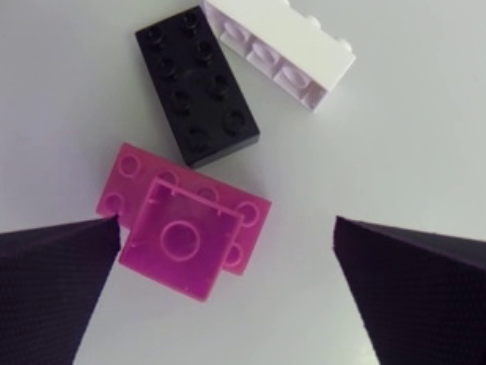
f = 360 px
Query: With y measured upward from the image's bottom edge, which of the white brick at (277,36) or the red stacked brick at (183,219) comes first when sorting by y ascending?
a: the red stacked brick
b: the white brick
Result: a
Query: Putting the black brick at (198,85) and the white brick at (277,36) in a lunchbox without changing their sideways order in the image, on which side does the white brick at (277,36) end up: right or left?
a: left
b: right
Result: b
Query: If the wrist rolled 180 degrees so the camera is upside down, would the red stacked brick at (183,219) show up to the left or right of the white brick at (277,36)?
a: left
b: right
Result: b
